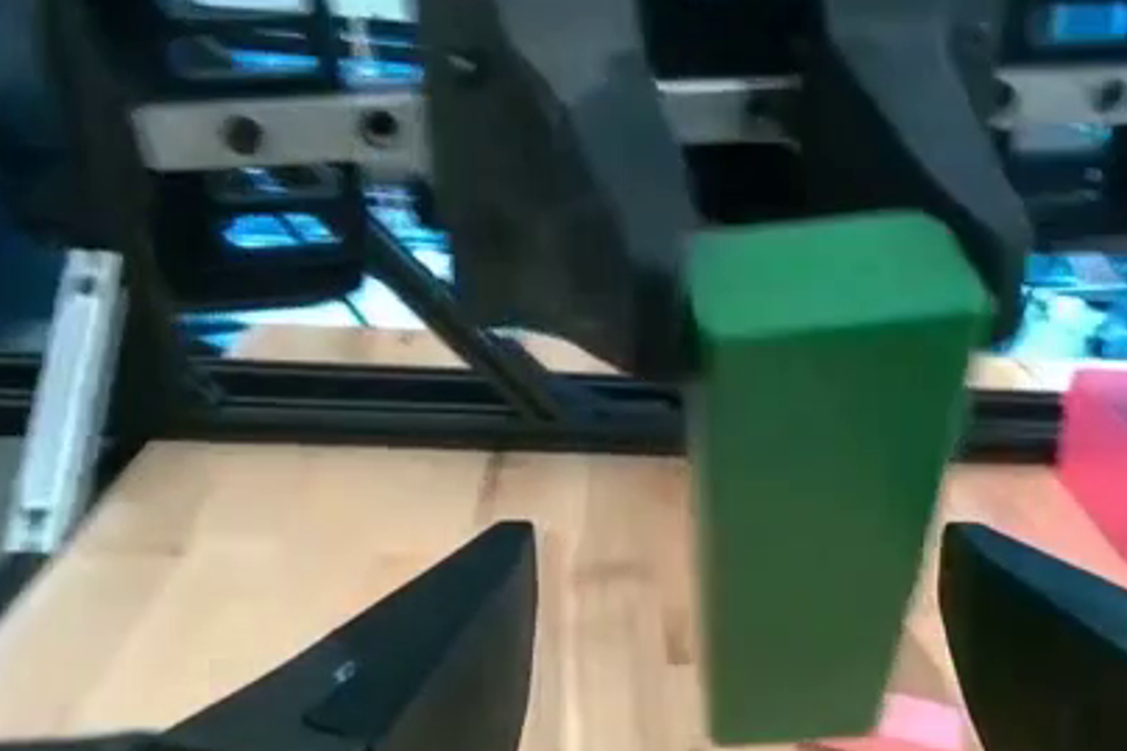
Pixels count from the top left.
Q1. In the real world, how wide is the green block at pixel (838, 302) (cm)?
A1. About 2.3 centimeters.

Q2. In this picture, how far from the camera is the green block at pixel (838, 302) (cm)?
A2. About 7.4 centimeters.

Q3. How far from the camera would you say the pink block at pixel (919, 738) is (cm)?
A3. About 33.5 centimeters.

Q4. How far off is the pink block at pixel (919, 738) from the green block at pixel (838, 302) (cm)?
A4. About 30.2 centimeters.

